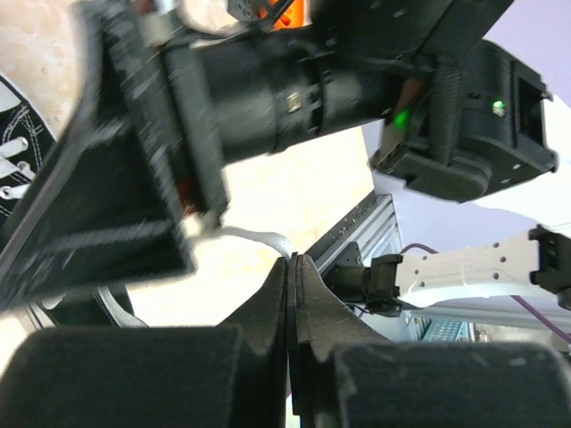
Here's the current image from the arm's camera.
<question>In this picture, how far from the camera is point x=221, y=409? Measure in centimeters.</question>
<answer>Approx. 3.0 cm.</answer>
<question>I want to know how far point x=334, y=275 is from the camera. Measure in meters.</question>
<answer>Approx. 0.630 m.</answer>
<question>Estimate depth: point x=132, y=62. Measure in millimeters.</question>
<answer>Approx. 115 mm.</answer>
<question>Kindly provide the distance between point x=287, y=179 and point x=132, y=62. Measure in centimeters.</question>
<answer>Approx. 46.1 cm.</answer>
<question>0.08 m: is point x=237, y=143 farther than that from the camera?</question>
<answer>Yes.</answer>
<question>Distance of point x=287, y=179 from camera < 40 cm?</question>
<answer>No.</answer>
